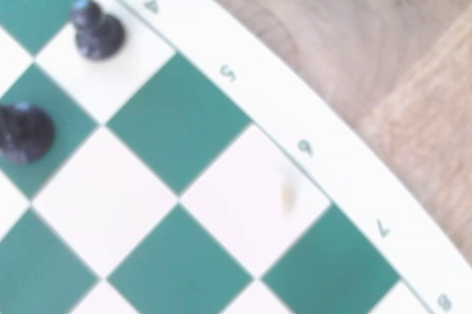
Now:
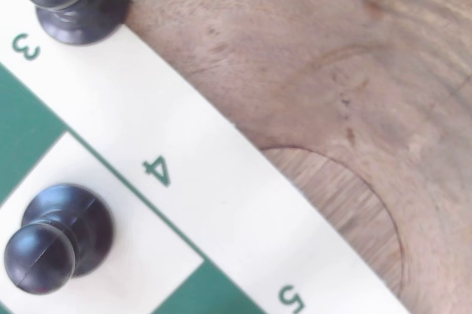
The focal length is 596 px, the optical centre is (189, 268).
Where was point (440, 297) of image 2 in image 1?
[326, 77]
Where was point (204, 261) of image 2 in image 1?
[176, 51]
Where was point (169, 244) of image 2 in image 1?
[156, 42]
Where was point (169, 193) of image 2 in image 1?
[157, 16]
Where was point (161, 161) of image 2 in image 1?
[153, 1]
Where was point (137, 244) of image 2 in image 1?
[138, 43]
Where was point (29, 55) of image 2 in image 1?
out of view
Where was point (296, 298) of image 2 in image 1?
[230, 71]
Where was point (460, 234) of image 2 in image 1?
[334, 41]
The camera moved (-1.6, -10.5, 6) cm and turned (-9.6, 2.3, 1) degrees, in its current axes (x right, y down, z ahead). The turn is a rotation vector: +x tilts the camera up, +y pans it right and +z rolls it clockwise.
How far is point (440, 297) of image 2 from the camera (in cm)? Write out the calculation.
Same point in image 1: (326, 77)
Lens distortion: too large to triangulate
Depth ~ 11.9 cm
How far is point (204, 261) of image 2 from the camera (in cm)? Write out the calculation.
Same point in image 1: (176, 51)
Lens distortion: too large to triangulate
Depth ~ 11.7 cm
